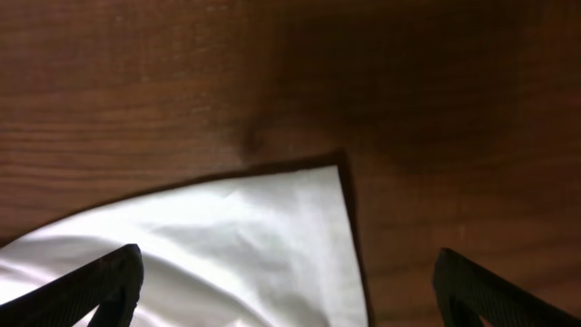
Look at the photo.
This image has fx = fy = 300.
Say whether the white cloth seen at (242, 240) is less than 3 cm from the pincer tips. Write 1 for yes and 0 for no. 0
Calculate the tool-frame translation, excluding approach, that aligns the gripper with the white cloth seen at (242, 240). 2.3 cm left, 2.6 cm down
